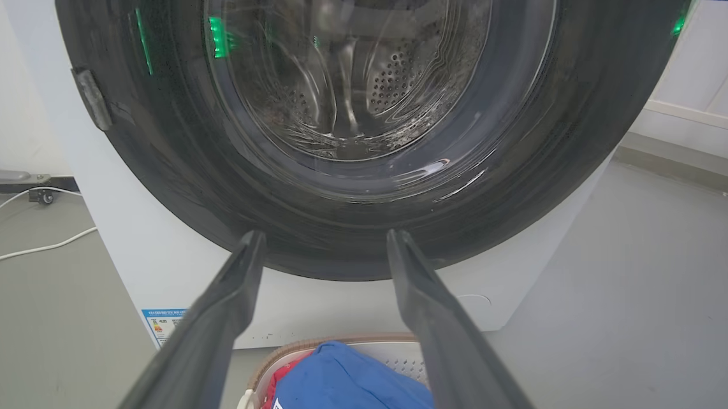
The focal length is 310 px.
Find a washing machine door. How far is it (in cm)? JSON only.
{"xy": [180, 160], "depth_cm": 28.3}
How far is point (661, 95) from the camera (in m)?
1.239
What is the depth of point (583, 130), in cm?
29.3
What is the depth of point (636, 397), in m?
0.509
